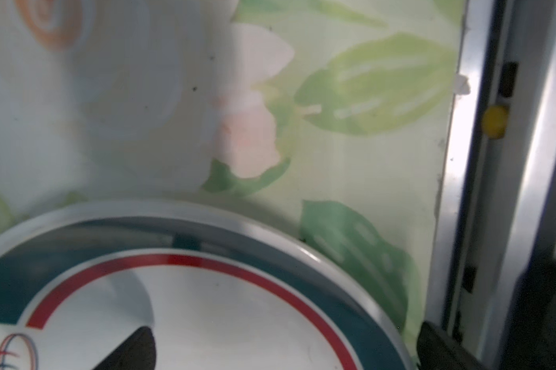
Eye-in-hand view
Q: Project the fingertip-to-teal-and-red banded plate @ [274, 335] vector onto the approach axis: how long is it?
A: 0.8 centimetres
Q: Relative to the gripper, how far over to the left or right is the teal-and-red banded plate?
A: left by 0.2 centimetres
